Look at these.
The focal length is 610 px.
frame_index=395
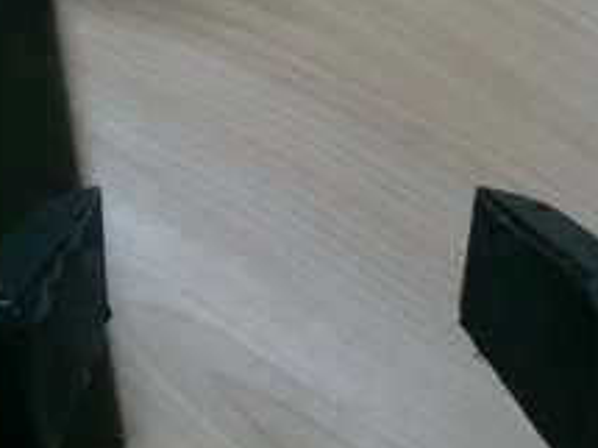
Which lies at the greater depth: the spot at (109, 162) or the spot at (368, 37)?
spot at (368, 37)
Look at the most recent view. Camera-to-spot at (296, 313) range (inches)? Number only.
7.9
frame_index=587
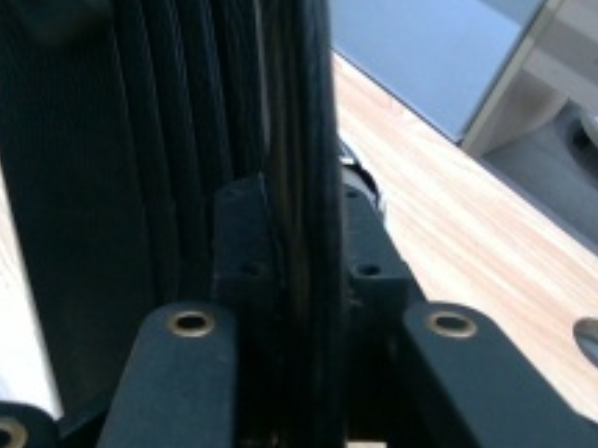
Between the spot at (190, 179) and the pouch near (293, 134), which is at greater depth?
spot at (190, 179)
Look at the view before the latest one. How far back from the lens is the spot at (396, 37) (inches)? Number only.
9.7
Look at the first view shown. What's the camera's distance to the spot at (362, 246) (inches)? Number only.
8.3
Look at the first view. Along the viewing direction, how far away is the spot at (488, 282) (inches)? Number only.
3.8
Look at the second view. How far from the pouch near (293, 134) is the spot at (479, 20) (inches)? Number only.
57.4
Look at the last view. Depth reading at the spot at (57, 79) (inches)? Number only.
6.3
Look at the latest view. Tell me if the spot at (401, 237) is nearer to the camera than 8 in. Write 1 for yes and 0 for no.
0
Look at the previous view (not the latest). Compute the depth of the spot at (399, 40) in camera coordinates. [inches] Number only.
9.7
